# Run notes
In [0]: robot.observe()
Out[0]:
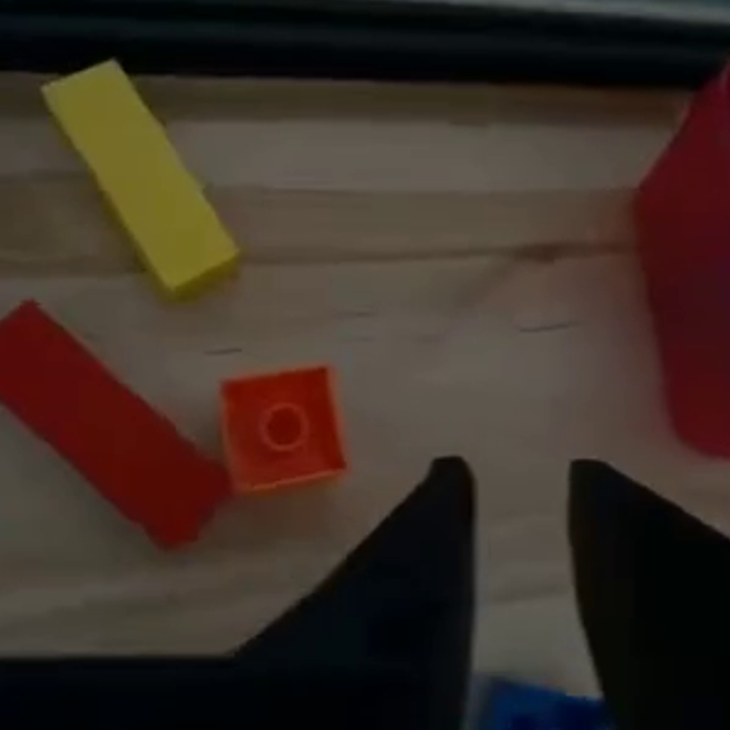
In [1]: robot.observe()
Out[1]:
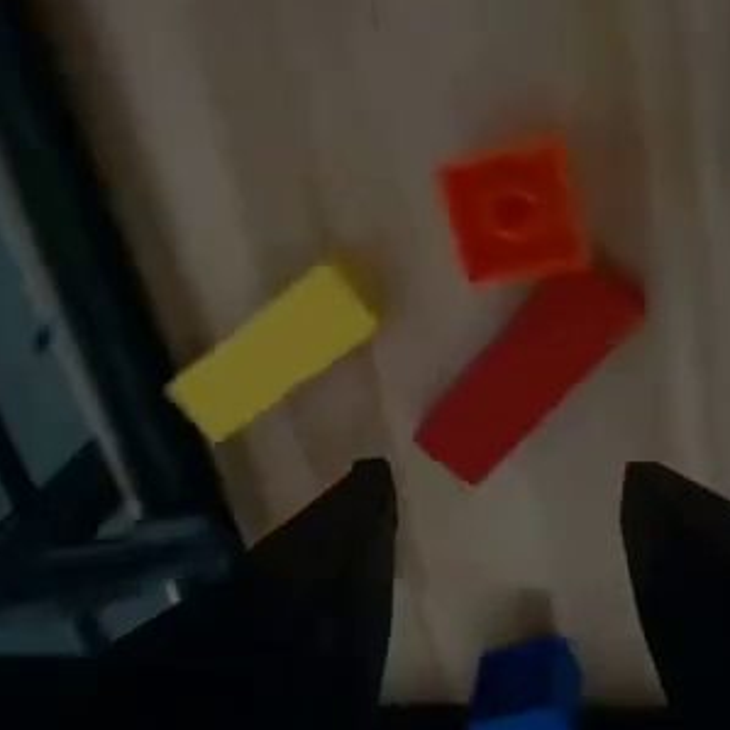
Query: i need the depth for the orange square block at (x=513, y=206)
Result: 18.9 cm
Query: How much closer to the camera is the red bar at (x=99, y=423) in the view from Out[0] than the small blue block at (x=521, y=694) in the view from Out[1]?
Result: 4.9 cm
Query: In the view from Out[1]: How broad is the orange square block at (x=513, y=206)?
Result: 3.1 cm
